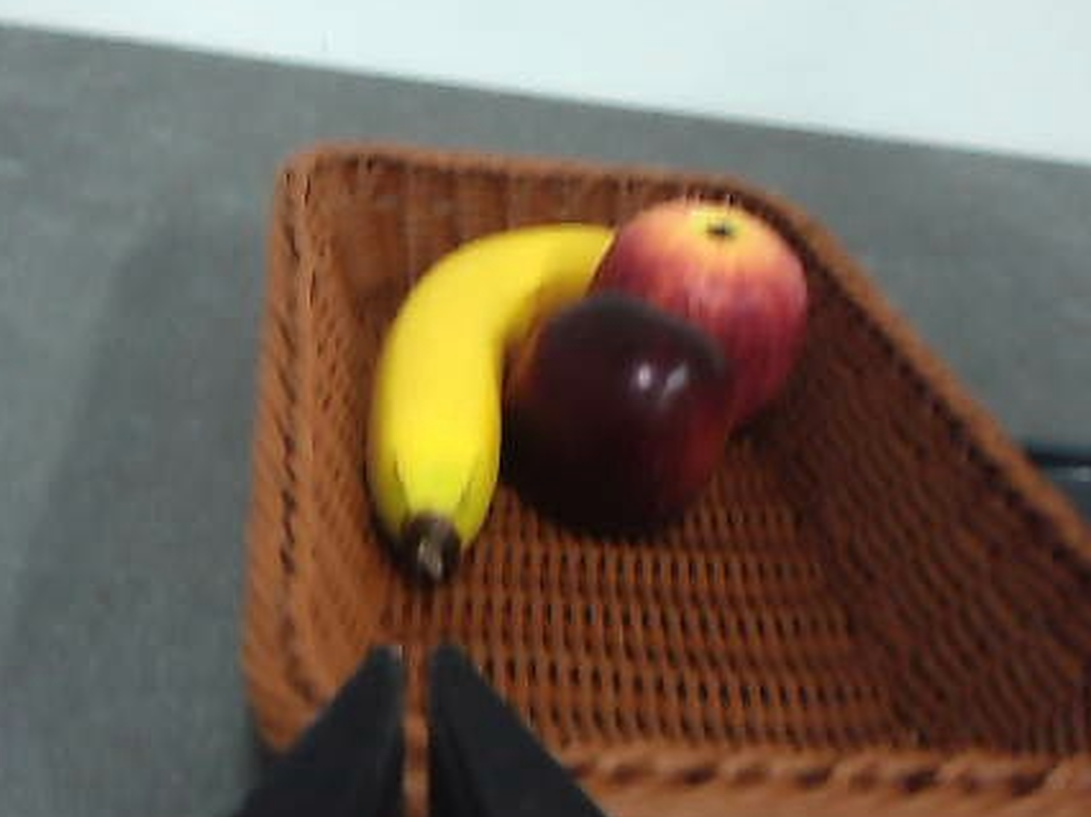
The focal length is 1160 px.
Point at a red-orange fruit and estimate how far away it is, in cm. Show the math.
Location: (705, 285)
Opposite edges: (637, 215), (792, 364)
Span in the image = sqrt((792 - 637)**2 + (364 - 215)**2) = 215 px
Real span ~ 6.7 cm
Depth = focal length * real span / span in the image = 1160 * 6.7 / 215 = 36.1 cm
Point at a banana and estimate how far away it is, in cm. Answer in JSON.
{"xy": [441, 388], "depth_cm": 31.4}
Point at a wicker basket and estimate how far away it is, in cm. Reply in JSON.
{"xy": [347, 631], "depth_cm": 24.7}
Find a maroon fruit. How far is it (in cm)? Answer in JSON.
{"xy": [615, 411], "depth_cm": 30.6}
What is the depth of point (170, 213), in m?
0.502
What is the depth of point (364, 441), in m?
0.325
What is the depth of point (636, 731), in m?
0.271
